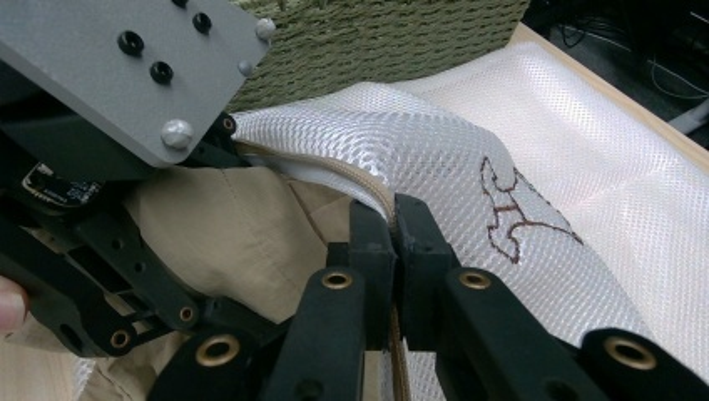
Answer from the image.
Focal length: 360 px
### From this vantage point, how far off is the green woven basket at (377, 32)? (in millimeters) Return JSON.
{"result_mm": 274}

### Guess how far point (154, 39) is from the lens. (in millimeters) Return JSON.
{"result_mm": 73}

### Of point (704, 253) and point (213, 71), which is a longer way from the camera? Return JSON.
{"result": "point (704, 253)"}

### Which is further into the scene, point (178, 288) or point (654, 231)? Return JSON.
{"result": "point (654, 231)"}

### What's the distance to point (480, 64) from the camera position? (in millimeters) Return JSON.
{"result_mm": 370}

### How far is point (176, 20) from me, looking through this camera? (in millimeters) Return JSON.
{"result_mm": 78}

